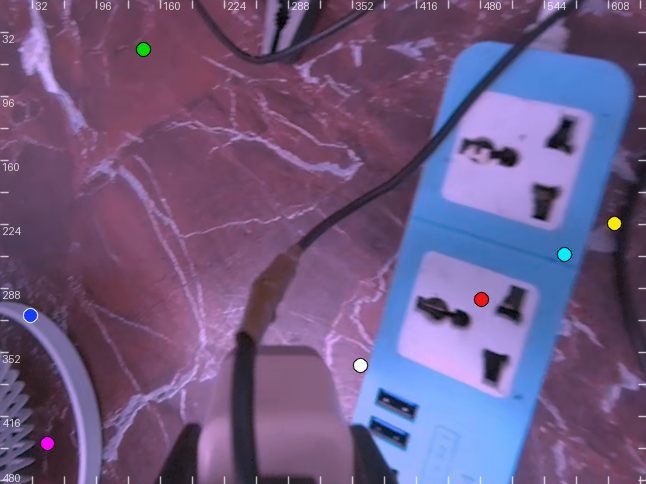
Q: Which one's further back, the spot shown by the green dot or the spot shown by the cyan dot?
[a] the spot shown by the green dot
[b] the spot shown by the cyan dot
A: [a]
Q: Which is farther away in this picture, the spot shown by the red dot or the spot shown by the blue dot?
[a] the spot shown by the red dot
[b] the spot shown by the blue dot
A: [b]
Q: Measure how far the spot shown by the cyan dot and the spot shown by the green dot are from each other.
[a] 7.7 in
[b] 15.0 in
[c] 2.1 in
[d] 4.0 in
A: [a]
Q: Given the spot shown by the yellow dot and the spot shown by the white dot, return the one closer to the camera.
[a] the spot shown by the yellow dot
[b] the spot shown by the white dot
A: [a]
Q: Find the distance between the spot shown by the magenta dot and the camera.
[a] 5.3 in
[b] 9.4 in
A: [b]
